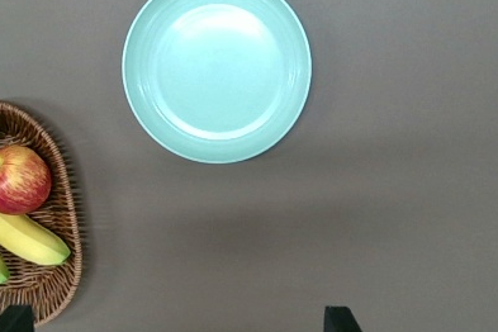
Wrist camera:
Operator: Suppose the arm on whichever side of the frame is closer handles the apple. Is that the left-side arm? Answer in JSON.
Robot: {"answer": "yes"}
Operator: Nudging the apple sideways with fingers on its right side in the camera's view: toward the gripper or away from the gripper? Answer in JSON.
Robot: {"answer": "away from the gripper"}
